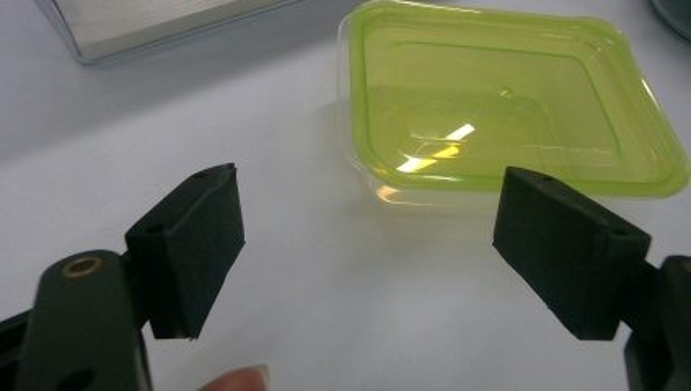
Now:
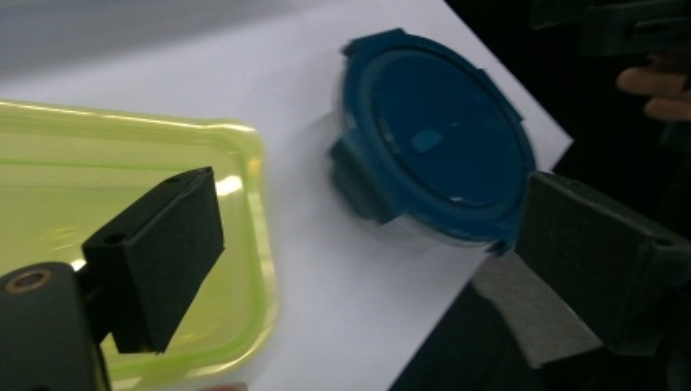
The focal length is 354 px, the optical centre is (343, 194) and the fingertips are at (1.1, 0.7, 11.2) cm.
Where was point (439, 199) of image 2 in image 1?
out of view
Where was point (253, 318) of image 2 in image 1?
[671, 162]
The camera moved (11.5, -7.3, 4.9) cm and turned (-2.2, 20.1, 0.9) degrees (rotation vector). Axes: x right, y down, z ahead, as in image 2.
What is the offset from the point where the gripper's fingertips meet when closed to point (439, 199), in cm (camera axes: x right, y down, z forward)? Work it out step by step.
In image 1: out of view, so can't triangulate
Depth by eye: about 18.6 cm
Right of the camera = (x - centre x) * depth / focal length = (439 - 343) * 18.6 / 354 = 5.0 cm
Down from the camera = (y - centre y) * depth / focal length = (199 - 194) * 18.6 / 354 = 0.3 cm
Offset = (right, down, depth) - fingertips = (5.0, 0.3, 18.6) - (1.1, 0.7, 11.2) = (3.9, -0.4, 7.4) cm
Would the fingertips close on that exact spot? no
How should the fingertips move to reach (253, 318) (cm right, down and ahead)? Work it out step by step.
In image 1: (671, 162)
Lens distortion: small
With the camera's turn undone = (671, 162) rotated by (2.2, -20.1, -0.9) degrees = (491, 153)
Shift in x = 491 - 253 = 238 px
Pixels from centre = 491 - 343 = 148 px
Depth = (focal length * move right - pixels from centre * move ahead) / shift = (354 * 11.5 - 148 * 4.9) / 238 = (4071 - 725.2) / 238 = 3345.8 / 238 = 14.1 cm
Right of the camera = (x - centre x) * depth / focal length = (253 - 343) * 14.1 / 354 = -3.6 cm
Down from the camera = (y - centre y) * depth / focal length = (318 - 194) * 14.1 / 354 = 4.9 cm
Offset = (right, down, depth) - fingertips = (-3.6, 4.9, 14.1) - (1.1, 0.7, 11.2) = (-4.7, 4.2, 2.9) cm
Would the fingertips close on that exact spot? no
